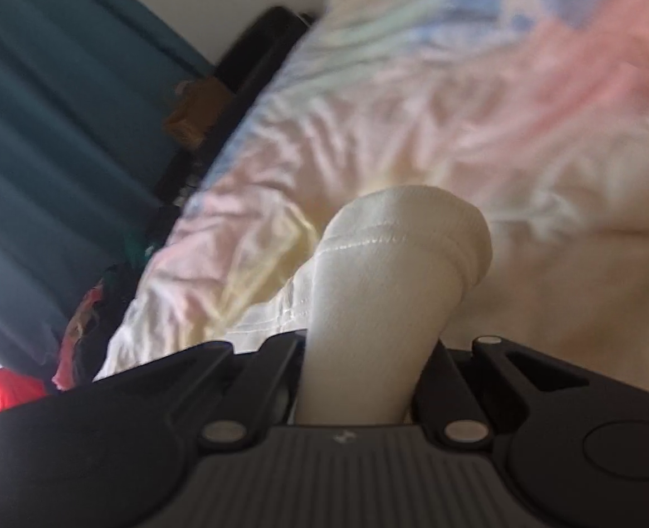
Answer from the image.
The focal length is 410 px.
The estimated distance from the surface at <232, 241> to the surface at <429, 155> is 25.8 cm.
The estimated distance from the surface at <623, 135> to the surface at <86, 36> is 202.2 cm.
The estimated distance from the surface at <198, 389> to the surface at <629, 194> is 17.7 cm.
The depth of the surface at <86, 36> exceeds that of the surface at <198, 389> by 136.8 cm.
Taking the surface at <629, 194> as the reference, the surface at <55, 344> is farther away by 119.2 cm.
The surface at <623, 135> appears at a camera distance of 15.5 cm.
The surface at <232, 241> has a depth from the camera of 46.2 cm.
